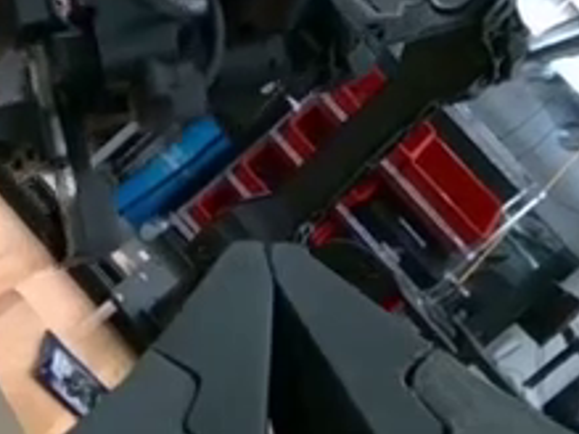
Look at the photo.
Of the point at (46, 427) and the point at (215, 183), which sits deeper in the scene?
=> the point at (215, 183)
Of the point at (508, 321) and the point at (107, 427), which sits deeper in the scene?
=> the point at (508, 321)
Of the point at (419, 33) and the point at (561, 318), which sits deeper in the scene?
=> the point at (561, 318)
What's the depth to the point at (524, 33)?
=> 67.1cm
